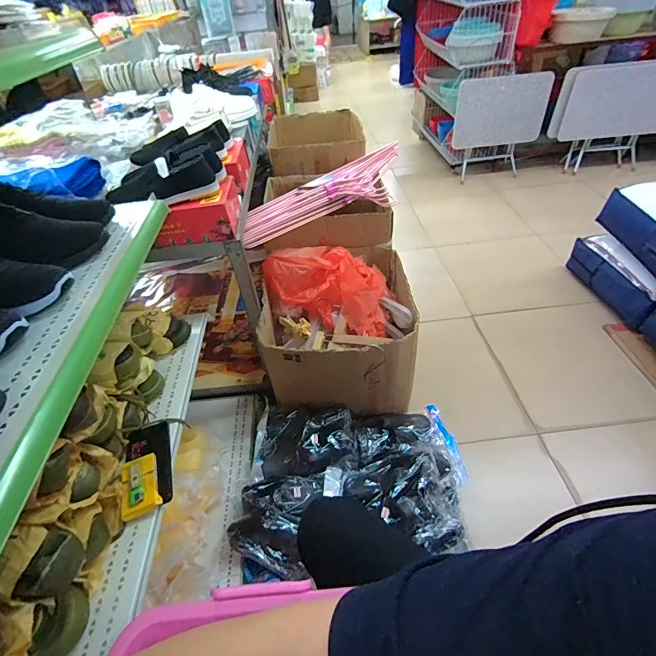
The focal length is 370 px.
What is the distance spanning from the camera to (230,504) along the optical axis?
98.1cm

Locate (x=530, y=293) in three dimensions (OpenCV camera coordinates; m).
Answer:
(1.058, -0.181, 1.913)

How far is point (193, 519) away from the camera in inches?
35.78

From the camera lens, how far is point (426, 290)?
7.456 feet

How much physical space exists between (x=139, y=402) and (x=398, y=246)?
1.84 metres

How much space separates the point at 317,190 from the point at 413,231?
3.966 ft

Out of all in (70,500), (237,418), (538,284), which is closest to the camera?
(70,500)

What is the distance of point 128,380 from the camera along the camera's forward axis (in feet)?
2.41

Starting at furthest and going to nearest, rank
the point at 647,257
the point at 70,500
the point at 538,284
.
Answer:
the point at 538,284 → the point at 647,257 → the point at 70,500

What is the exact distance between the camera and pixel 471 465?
3.954 ft

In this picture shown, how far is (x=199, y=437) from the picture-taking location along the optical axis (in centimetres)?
106.9

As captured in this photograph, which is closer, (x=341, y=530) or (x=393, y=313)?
(x=341, y=530)

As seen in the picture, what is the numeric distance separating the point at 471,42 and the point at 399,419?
2.33 m

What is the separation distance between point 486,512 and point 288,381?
2.482 ft

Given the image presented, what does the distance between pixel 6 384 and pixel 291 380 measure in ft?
2.19

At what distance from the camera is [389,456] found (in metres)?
1.02

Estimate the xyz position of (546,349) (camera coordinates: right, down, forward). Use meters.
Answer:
(0.959, 0.094, 1.603)

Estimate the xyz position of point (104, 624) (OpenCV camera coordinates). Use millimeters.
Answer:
(-318, 421, 520)

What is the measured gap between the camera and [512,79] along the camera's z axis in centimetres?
220.3

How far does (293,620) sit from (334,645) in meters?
0.03

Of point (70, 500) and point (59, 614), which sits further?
point (70, 500)

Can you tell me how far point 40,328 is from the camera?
49.2 cm

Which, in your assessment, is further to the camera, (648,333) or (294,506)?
(648,333)
